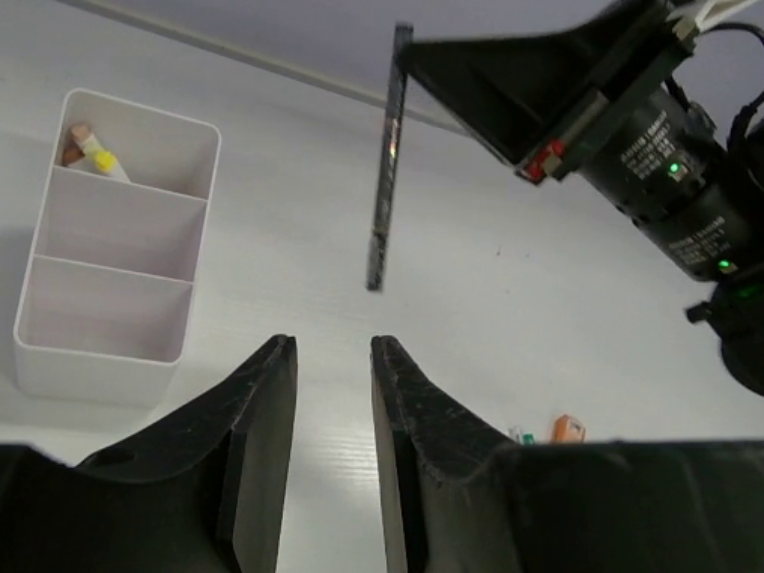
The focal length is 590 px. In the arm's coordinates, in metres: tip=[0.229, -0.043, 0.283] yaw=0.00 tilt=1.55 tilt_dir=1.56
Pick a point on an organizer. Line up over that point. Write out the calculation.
Organizer: pixel (104, 310)
Spot straight below the gripper: (157, 567)
Gap right in the image ~ -0.067 m
Gap up in the image ~ 0.138 m
Image right, in the arm's axes = (cos(yaw), sin(yaw)) = (cos(0.00), sin(0.00)) = (1.000, 0.000)
Image up, in the arm's axes = (-sin(yaw), cos(yaw)) = (0.000, 1.000)
Move = gap right * image right + gap up * image up = -0.067 * (1.000, 0.000) + 0.138 * (0.000, 1.000) = (-0.067, 0.138) m
New position = tip + move = (0.229, -0.043) + (-0.067, 0.138) = (0.162, 0.095) m
Length of the move = sqrt((-0.067)**2 + 0.138**2) = 0.153 m
Lined up already (within 0.02 m)? 0.153 >= 0.02, so no
